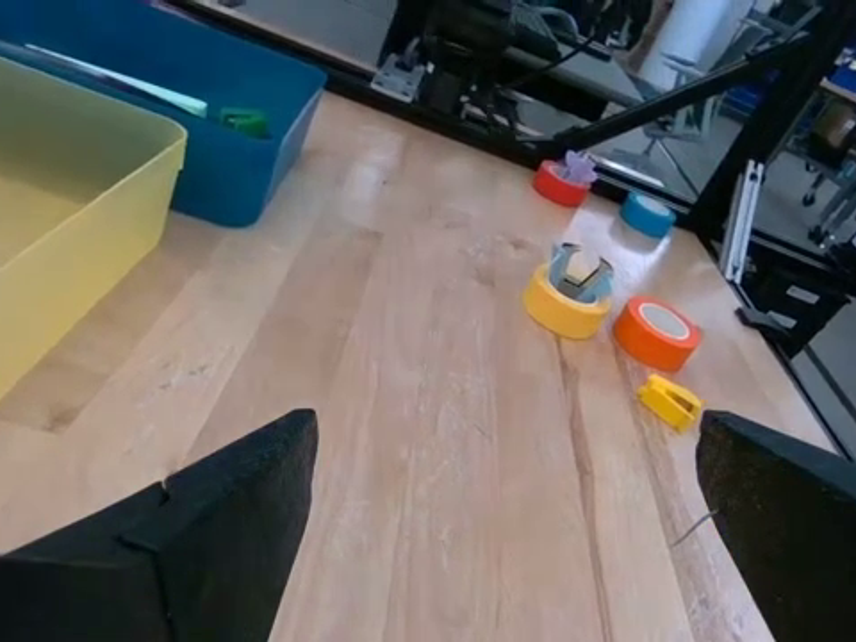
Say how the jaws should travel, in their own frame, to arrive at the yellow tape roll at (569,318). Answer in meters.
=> right: 0.075 meters, down: 0.080 meters and forward: 0.295 meters
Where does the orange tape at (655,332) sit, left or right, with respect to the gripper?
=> right
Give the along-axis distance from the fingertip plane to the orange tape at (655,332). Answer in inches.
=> 11.9 inches
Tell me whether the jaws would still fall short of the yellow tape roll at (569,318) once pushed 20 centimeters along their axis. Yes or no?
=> yes
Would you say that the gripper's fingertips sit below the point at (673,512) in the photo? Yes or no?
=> no
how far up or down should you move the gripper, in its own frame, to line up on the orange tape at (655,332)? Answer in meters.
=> down: 0.093 meters
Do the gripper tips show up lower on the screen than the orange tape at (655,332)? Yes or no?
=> yes
